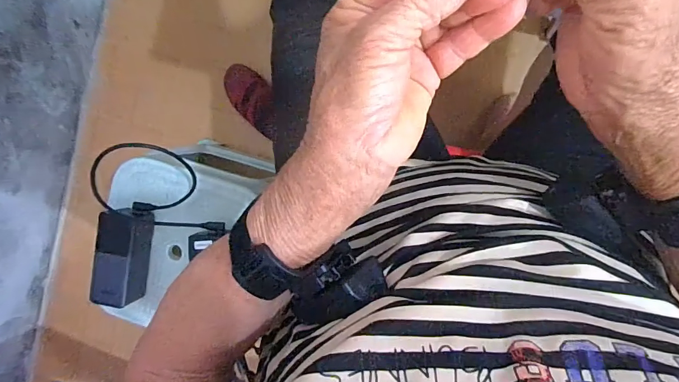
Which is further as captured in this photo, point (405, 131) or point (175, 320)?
point (175, 320)

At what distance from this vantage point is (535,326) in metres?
0.194

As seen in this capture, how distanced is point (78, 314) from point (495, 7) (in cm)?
122.9

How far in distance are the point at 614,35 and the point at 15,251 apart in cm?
108.3

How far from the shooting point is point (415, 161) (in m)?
0.364

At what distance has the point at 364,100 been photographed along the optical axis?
7.11 inches

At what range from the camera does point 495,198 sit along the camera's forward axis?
0.282m

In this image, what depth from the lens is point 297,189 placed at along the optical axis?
20.8 cm

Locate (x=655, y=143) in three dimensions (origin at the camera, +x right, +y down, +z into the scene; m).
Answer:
(0.158, -0.024, 0.193)

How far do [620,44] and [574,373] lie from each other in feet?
0.478

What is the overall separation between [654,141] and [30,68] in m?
1.005

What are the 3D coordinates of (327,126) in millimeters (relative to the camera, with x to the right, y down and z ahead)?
(-6, -31, 189)

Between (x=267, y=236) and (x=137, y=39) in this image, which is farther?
(x=137, y=39)

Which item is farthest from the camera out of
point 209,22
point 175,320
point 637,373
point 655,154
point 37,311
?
point 37,311

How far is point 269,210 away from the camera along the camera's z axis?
0.730 ft

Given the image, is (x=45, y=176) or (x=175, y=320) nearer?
(x=175, y=320)

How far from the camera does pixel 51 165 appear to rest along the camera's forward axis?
2.941ft

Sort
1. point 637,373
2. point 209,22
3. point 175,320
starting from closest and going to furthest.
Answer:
point 637,373 → point 175,320 → point 209,22

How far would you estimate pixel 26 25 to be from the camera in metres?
0.771

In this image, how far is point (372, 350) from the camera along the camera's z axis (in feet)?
0.625

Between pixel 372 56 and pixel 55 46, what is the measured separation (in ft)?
3.024

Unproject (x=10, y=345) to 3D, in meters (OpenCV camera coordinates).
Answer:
(-0.732, 0.343, 0.924)

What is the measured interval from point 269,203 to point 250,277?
0.152 feet
